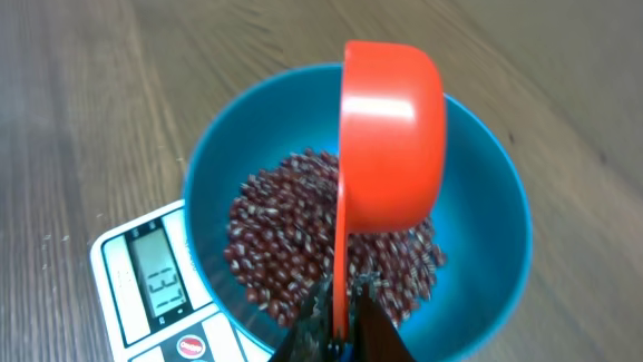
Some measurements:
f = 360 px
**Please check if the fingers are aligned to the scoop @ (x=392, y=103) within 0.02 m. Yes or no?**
No

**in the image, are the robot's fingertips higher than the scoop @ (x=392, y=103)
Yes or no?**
No

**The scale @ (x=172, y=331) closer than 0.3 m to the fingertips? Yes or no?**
Yes

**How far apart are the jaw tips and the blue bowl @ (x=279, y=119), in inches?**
5.8 in

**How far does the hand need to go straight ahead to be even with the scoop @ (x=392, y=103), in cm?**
2.0 cm

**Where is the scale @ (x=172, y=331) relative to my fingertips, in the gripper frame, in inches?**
4.0 in to the left, 3.8 in down and 2.8 in forward

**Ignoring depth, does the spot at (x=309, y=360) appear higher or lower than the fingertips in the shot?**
Lower

